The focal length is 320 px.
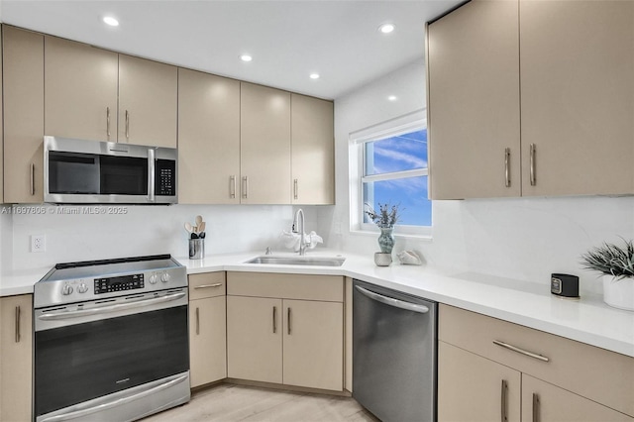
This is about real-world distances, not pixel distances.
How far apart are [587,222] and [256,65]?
224 centimetres

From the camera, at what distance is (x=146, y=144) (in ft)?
7.45

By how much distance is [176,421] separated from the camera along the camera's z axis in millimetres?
1970

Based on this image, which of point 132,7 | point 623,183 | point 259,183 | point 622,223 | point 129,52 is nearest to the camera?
point 623,183

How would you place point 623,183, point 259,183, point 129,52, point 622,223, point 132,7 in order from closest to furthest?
point 623,183 < point 622,223 < point 132,7 < point 129,52 < point 259,183

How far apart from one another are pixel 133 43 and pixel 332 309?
218cm

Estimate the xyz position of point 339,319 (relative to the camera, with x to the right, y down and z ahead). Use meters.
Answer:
(0.15, 0.74, 2.17)

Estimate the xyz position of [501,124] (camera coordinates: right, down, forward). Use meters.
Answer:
(0.87, -0.41, 1.50)

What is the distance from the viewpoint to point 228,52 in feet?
7.18

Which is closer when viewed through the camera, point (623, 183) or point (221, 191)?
point (623, 183)

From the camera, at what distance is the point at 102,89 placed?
2.13 meters

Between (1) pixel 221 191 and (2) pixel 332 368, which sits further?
(1) pixel 221 191

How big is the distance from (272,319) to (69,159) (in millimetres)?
1659

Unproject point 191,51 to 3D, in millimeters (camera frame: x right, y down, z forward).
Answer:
(-848, -1083, 2166)

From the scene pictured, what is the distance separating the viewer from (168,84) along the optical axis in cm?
236

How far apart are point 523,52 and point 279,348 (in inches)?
87.5

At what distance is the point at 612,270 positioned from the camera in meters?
1.27

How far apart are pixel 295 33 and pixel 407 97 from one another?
0.93 m

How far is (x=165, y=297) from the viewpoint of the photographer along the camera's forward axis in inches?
81.2

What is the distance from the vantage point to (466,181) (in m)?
1.66

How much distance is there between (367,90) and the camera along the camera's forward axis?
2740mm

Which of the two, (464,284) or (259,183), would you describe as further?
(259,183)

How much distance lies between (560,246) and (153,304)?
231 centimetres
